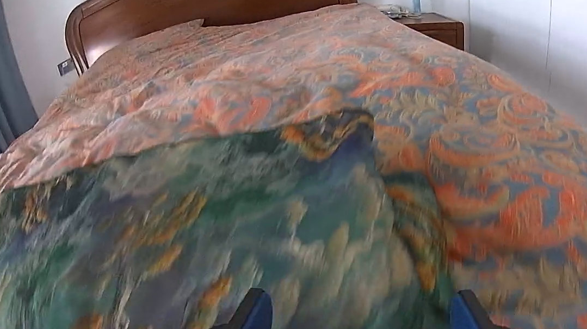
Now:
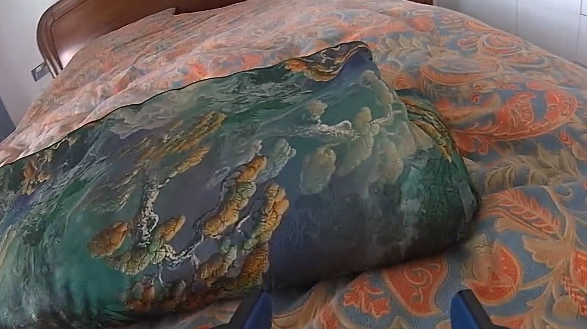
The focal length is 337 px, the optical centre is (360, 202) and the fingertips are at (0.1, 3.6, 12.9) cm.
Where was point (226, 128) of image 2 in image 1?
[202, 222]
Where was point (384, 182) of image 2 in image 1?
out of view
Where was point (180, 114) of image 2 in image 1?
[167, 182]
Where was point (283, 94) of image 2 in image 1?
[269, 177]
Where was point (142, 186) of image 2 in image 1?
[117, 279]
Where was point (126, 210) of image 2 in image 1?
[102, 302]
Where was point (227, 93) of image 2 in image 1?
[216, 163]
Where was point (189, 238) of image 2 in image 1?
out of view
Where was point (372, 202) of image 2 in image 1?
out of view
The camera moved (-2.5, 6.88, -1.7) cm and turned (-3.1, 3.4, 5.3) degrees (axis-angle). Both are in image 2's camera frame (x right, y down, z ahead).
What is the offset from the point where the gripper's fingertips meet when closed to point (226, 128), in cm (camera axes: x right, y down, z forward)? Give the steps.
In image 1: (202, 222)
Lens distortion: too large to triangulate
Estimated depth ≈ 23.5 cm
Right of the camera ≈ -10.2 cm
Down from the camera ≈ -5.6 cm
From the fingertips = (right, down, depth) - fingertips = (-10.2, -5.6, 23.5) - (0.1, 3.6, 12.9) = (-10.3, -9.2, 10.6) cm
Would closing now pinch that exact spot? no
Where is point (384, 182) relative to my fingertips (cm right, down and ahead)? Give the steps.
In image 1: out of view, so can't triangulate
Estimated depth ≈ 18.9 cm
Right of the camera = (x - centre x) × depth / focal length = (384 - 360) × 18.9 / 337 = 1.3 cm
Down from the camera = (y - centre y) × depth / focal length = (182 - 202) × 18.9 / 337 = -1.1 cm
From the fingertips = (right, down, depth) - fingertips = (1.3, -1.1, 18.9) - (0.1, 3.6, 12.9) = (1.2, -4.7, 6.0) cm
Would closing now pinch that exact spot? no
